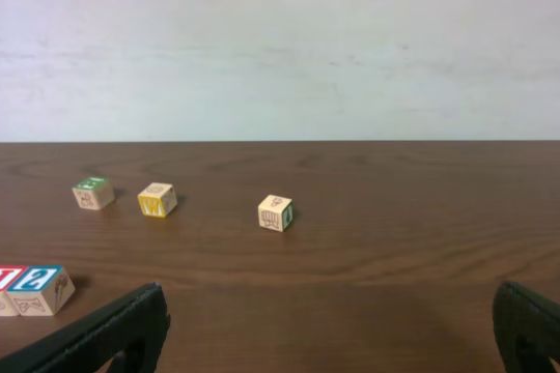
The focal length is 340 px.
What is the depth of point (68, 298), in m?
0.300
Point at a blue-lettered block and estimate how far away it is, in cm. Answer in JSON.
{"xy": [40, 291], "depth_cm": 27.0}
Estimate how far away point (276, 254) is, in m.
0.355
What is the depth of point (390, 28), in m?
0.553
